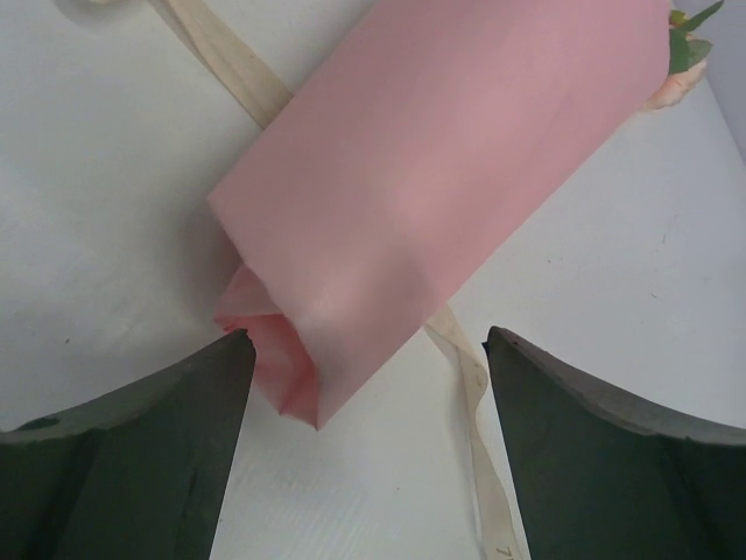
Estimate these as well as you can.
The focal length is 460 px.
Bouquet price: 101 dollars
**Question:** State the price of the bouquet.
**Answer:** The bouquet costs 101 dollars.

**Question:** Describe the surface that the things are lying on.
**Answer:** They are lying on a plain, whitish surface with a few small dark specks.

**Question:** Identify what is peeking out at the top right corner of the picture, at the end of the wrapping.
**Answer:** It is a pale peach flower with green leaves.

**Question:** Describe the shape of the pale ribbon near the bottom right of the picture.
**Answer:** It is a long, narrow, flat strip that bends downward.

**Question:** In the approach direction, what's the distance between the fingertips and the pink paper cone at (431, 175)? Reply in plain English.
**Answer:** The fingertips would draw even with the pink paper cone at (431, 175) after a forward move of 5.6 cm.

